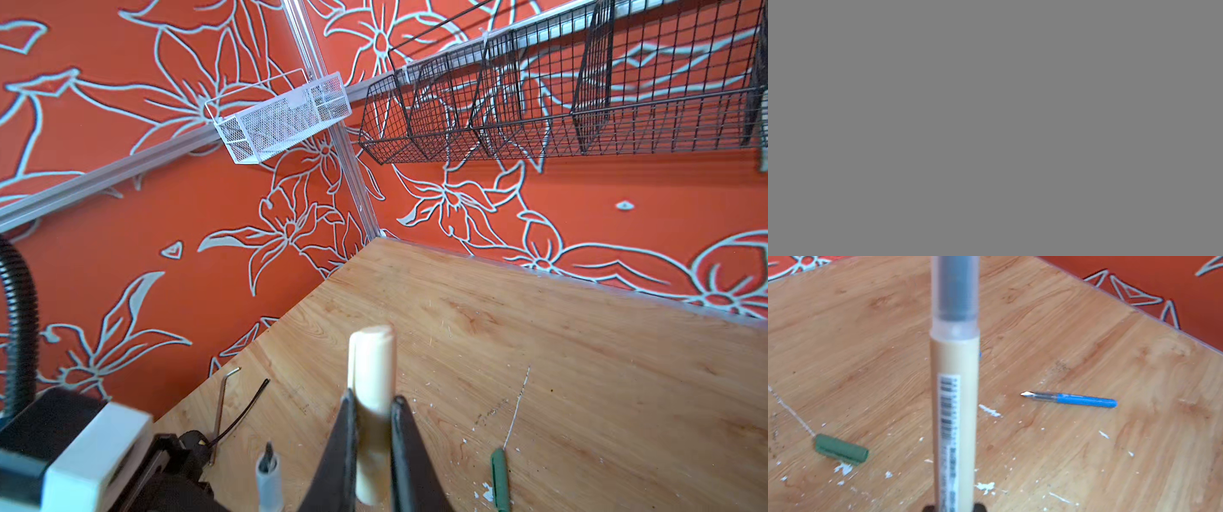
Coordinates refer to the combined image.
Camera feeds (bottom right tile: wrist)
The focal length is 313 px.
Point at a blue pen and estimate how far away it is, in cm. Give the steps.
Location: (1075, 398)
Endpoints: (1020, 395), (1117, 403)
Apparent span = sqrt((1117 - 1020)^2 + (403 - 395)^2) = 97 px
Real span: about 12.5 cm
Depth = focal length * real span / apparent span = 313 * 12.5 / 97 = 40.3 cm
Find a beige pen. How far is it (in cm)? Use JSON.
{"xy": [955, 363], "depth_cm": 7.2}
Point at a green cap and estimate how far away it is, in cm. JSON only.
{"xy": [841, 449], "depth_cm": 32.5}
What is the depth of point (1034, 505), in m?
0.312
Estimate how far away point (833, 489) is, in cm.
30.6
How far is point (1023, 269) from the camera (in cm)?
65.3
